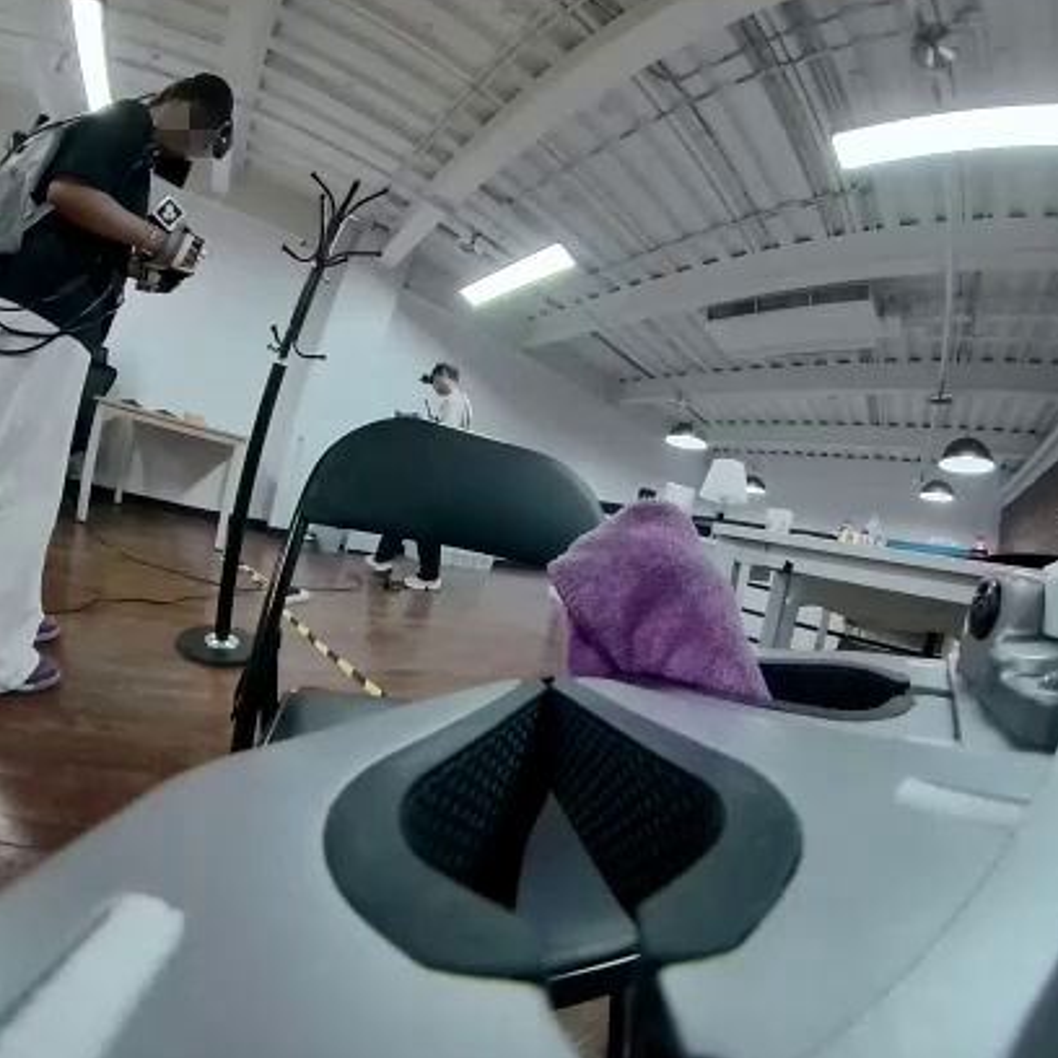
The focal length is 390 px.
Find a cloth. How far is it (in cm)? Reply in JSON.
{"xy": [654, 605], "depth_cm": 12.0}
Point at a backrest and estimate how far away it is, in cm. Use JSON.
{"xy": [434, 488], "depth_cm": 51.9}
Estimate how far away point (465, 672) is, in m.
1.486
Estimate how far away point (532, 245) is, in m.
3.037
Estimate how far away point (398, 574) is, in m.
2.862
